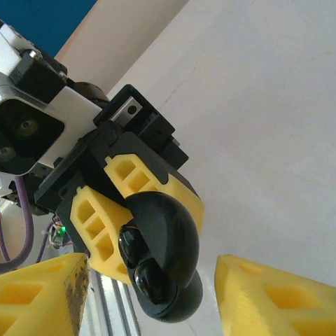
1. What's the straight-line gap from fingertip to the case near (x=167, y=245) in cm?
1 cm
